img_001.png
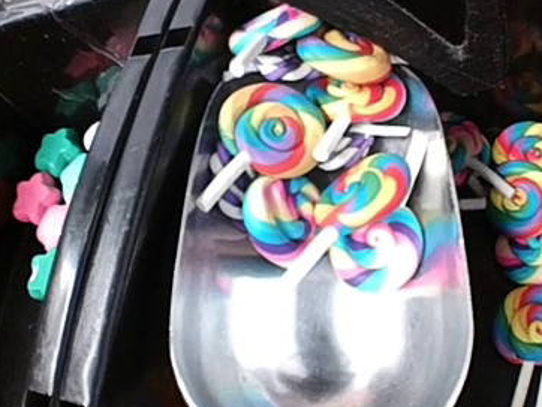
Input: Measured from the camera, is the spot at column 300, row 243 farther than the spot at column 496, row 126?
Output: no
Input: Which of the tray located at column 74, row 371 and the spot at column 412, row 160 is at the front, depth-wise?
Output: the tray located at column 74, row 371
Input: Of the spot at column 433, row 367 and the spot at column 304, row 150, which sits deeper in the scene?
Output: the spot at column 304, row 150
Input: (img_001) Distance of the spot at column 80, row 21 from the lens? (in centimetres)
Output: 15.6 cm
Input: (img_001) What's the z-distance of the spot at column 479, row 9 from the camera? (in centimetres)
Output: 11.0 cm
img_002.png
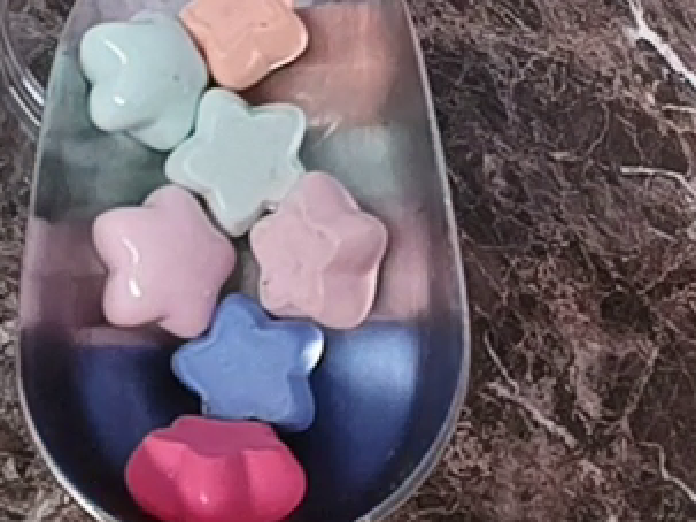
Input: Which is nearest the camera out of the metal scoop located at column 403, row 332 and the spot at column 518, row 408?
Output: the metal scoop located at column 403, row 332
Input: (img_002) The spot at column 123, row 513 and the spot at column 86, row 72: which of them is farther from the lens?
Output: the spot at column 86, row 72
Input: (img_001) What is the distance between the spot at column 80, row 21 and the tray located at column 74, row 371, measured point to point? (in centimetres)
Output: 11.7 cm
